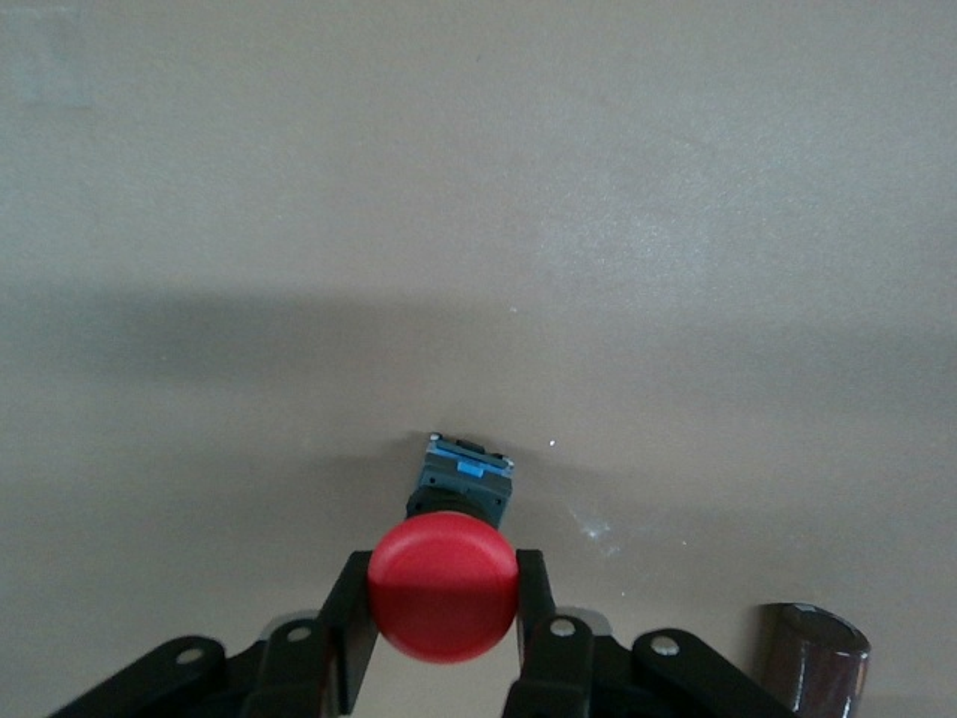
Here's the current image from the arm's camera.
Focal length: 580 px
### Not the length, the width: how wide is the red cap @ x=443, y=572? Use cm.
About 3.5 centimetres.

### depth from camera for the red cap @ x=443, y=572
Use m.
The camera is 0.137 metres from the red cap @ x=443, y=572.

